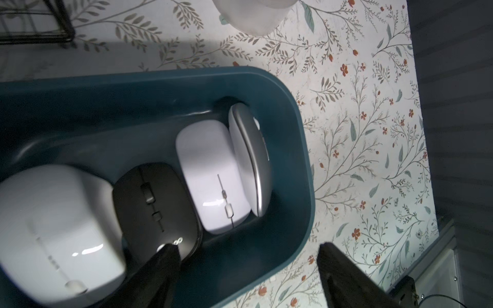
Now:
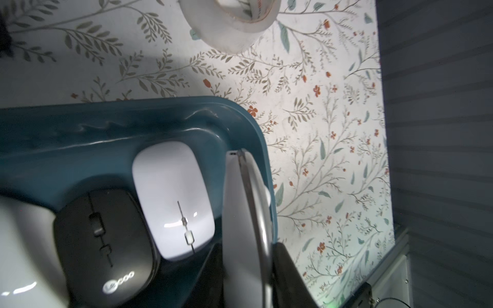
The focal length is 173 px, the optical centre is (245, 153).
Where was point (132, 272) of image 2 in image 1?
[181, 238]
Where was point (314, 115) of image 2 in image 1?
[343, 95]
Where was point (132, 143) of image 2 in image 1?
[174, 123]
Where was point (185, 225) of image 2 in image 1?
[225, 198]
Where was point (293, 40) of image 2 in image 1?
[318, 19]
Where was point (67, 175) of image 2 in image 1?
[120, 151]
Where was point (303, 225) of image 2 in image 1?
[336, 209]
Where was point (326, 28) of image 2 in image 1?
[351, 5]
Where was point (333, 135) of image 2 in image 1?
[363, 116]
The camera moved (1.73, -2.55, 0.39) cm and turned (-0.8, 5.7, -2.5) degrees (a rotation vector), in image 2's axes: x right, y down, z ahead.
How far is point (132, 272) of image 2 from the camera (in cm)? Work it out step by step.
Same point in image 1: (181, 238)
Lens distortion: small, but non-square pixels can throw off triangulation
Depth ≈ 13.9 cm
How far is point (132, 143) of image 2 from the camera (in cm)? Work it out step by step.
Same point in image 1: (174, 123)
Lens distortion: small
With the camera's turn undone = (174, 123) rotated by (0.8, -5.7, 2.5) degrees = (154, 115)
Parallax in y = 115 - 143 = -28 px
Pixels from centre = 115 - 153 = -38 px
Depth = (focal length · move down - pixels from centre · move ahead) / parallax = (173 · (-2.55) - (-38) · 0.39) / (-28) = (-441.15 - (-14.82)) / (-28) = -426.33 / (-28) = 15.2 cm
